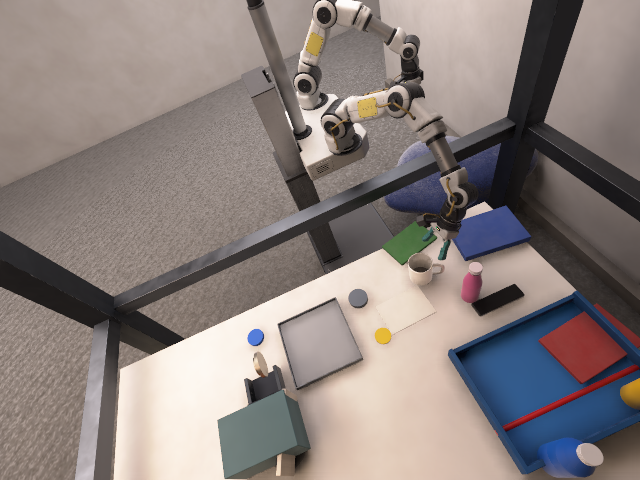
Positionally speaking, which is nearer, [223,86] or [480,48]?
[480,48]

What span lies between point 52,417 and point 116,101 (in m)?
3.383

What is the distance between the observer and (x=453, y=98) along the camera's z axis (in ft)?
7.442

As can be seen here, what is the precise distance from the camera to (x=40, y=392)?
2.130m

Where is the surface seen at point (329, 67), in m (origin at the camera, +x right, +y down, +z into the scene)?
(0.108, -1.967, 3.689)

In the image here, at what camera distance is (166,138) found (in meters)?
3.711

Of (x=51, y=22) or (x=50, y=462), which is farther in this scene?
(x=51, y=22)

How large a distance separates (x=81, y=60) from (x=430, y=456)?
458.5 centimetres

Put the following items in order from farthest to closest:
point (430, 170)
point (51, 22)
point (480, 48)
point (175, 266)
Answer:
point (51, 22), point (175, 266), point (480, 48), point (430, 170)

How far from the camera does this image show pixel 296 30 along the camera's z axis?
393.5cm

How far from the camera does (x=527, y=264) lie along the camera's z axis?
3.399 ft

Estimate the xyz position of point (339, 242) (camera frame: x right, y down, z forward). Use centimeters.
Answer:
(11.5, 1.5, 190.0)

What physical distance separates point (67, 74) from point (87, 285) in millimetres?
3627

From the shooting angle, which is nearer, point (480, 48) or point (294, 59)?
point (480, 48)

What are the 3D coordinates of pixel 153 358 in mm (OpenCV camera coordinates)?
(-614, 437, 1192)

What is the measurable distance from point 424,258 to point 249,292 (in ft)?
4.568

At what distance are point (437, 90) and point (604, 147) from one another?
1302 mm

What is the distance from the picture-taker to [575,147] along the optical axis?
3.545ft

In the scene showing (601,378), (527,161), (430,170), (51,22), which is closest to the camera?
(601,378)

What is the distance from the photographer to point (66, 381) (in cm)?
212.7

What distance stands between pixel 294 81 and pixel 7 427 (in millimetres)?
2711

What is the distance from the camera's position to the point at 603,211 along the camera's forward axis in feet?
5.008

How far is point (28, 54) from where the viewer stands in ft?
10.768
